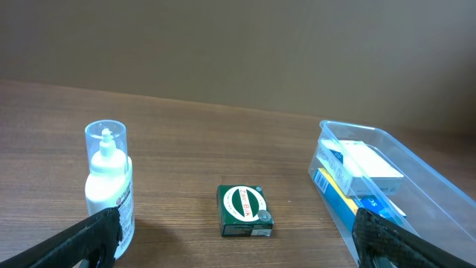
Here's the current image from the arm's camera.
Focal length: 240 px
(1) distance left right from fingers to the container seen at 439,208 in inches?
Solution: right by 10.5 in
(2) distance left right from fingers to the bottle in inches?
Solution: left by 4.1 in
(3) distance left right from fingers to the green box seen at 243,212 in inches?
Solution: right by 0.2 in
(4) How far is the bottle beyond where the jaws currently end, along the gripper axis in inches?
Solution: 3.4 in
(5) Compute the distance along the gripper's forward axis from the finger tips to the green box. In inches, please.
Solution: 6.0 in
